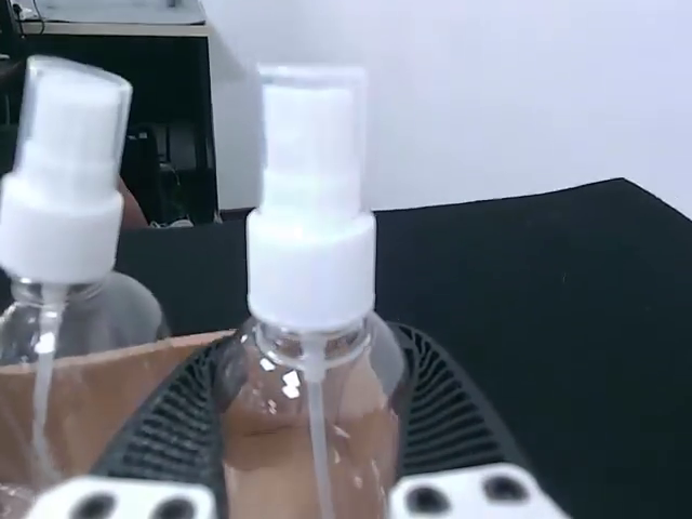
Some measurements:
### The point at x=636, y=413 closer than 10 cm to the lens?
No

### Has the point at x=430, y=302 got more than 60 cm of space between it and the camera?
No

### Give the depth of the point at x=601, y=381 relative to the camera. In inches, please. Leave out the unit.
9.1

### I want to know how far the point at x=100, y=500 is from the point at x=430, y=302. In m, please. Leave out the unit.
0.216

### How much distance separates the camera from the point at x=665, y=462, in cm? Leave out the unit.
19.9

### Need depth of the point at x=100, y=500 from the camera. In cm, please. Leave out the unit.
7.4

